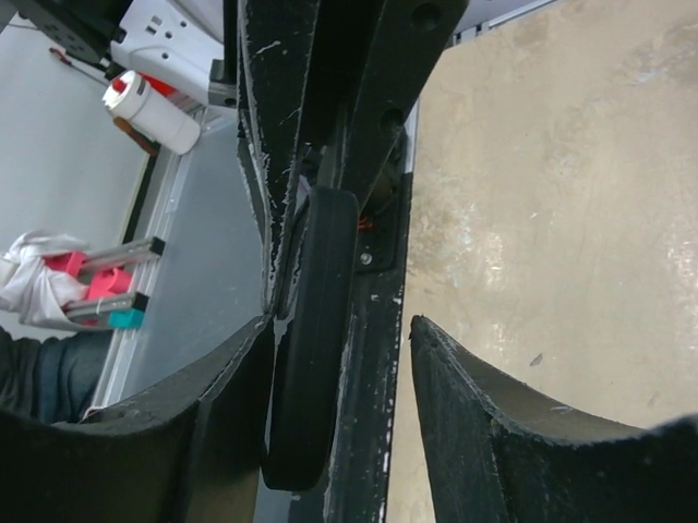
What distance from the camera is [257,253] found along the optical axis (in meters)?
0.700

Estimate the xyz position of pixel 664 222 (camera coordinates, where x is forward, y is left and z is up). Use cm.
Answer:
(40.1, -26.9, 3.3)

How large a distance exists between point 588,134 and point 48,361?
1052mm

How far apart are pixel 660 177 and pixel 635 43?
0.167m

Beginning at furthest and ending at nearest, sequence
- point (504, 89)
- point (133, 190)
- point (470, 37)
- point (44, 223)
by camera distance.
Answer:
point (133, 190) > point (44, 223) > point (470, 37) > point (504, 89)

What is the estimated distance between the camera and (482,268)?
0.485 meters

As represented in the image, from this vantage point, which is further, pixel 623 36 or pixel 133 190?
pixel 133 190

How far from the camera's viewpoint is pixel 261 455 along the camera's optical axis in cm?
11.1

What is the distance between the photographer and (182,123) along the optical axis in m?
0.929

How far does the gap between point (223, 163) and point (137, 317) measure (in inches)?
12.26

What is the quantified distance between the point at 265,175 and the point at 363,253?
42.2cm

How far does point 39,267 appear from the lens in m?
0.952

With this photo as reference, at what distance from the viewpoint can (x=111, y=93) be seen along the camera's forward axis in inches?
33.87

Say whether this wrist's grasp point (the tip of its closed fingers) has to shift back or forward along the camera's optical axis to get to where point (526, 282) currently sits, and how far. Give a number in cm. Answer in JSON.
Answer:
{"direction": "forward", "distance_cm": 30.4}

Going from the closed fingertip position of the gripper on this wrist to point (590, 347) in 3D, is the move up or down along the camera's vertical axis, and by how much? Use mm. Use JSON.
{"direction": "down", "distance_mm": 44}

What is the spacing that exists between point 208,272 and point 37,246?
0.472 metres

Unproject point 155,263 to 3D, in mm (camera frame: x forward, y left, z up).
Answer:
(863, 355, -3)

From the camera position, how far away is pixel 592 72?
1.652ft

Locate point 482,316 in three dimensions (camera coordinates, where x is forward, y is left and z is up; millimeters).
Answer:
(464, -131, -54)

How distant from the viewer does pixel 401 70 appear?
137mm

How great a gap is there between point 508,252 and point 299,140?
37.0 cm

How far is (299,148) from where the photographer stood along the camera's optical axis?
0.151 meters

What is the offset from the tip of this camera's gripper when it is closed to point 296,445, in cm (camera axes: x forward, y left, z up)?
(-4.5, 0.9, -1.2)

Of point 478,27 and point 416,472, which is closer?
point 416,472

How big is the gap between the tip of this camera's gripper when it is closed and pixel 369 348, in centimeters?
37.9

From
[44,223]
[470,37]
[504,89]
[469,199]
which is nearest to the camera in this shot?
[469,199]
